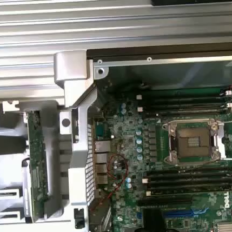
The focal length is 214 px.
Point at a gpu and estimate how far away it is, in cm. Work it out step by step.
Pixel: (37, 162)
Edges: (34, 110), (40, 218)
Apparent size = √((40 - 34)² + (218 - 110)²) = 108 px
Physical size ≈ 16.4 cm
Distance = focal length × physical size / apparent size = 214 × 16.4 / 108 = 32.5 cm
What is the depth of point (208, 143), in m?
0.36
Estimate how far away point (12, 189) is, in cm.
34.8
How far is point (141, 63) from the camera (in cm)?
21.4
